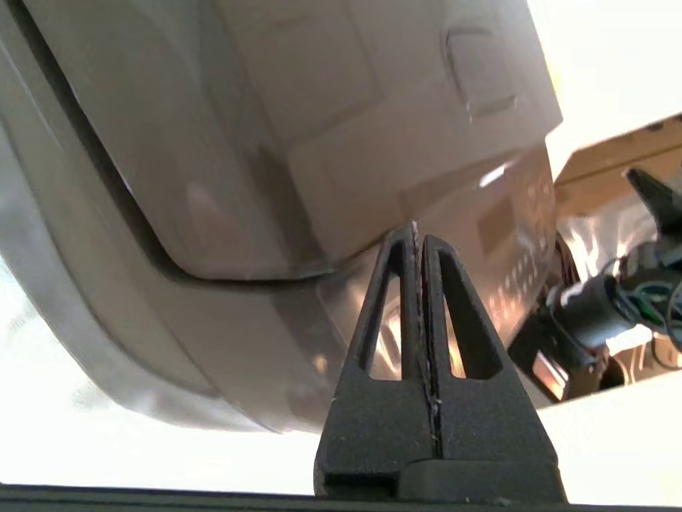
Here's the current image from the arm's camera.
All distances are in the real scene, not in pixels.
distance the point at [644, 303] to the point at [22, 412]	54.0 cm
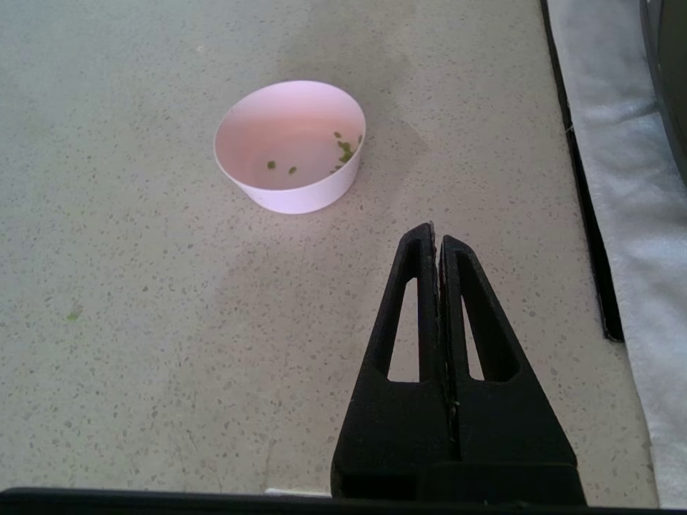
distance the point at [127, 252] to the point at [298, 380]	17.5 cm
